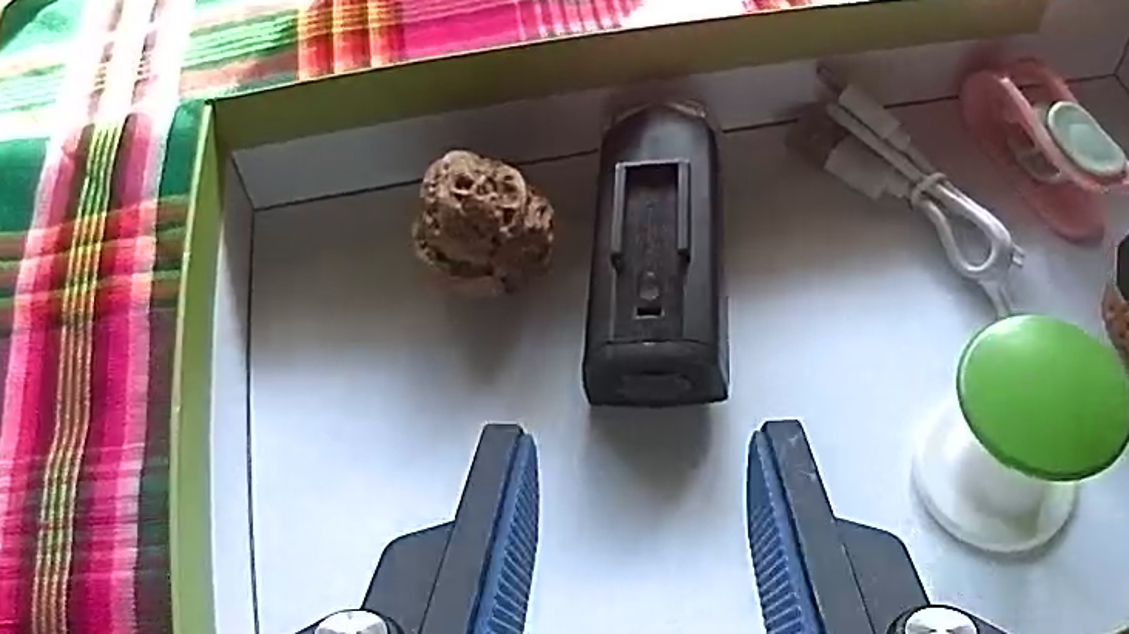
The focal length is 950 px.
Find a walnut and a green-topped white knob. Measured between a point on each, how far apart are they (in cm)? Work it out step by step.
Walnut: at (481, 219), depth ≈ 17.7 cm
Green-topped white knob: at (1041, 394), depth ≈ 14.7 cm
Difference across the image ≈ 10.1 cm
Depth difference = 17.7 - 14.7 = 3.0 cm
Straight-line distance = sqrt(difference across the image^2 + depth difference^2) = sqrt(10.1^2 + 3.0^2) = 10.5 cm
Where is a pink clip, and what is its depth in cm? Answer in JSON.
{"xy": [1048, 124], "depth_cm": 20.5}
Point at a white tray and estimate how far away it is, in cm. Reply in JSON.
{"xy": [252, 165], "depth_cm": 20.1}
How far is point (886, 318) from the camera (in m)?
0.195
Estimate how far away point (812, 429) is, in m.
0.178
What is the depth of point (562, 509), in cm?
16.6
